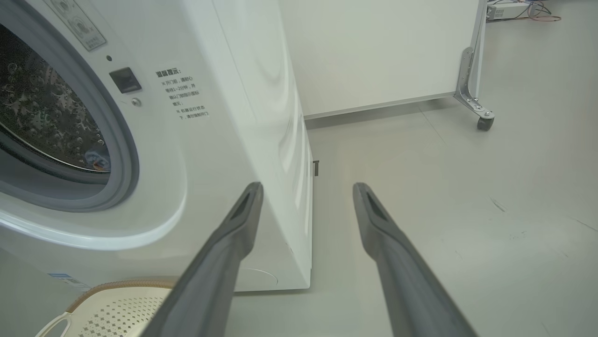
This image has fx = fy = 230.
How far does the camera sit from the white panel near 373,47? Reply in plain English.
Estimated at 824 mm.
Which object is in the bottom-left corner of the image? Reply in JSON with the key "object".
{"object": "basket"}
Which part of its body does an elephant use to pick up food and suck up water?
An elephant uses its trunk.
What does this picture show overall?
It is a view past two gripper fingers of a white front-loading washing machine on a pale floor, with a basket below it and a white board on a wheeled stand behind.
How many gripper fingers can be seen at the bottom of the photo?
There are two gripper fingers.
